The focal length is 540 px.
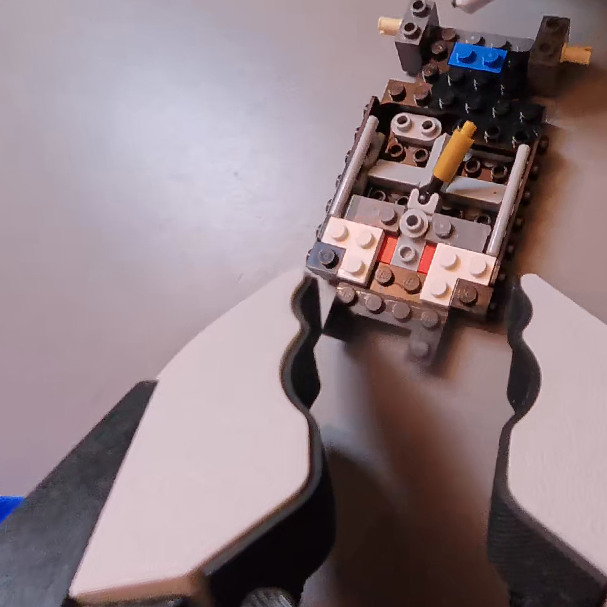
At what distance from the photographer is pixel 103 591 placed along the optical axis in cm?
6.5

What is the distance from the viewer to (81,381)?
183 mm

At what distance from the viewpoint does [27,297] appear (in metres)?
0.201

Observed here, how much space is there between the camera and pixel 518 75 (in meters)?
0.147

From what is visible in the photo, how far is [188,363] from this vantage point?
0.100m

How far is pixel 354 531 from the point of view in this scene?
13.7cm

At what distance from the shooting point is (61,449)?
179mm
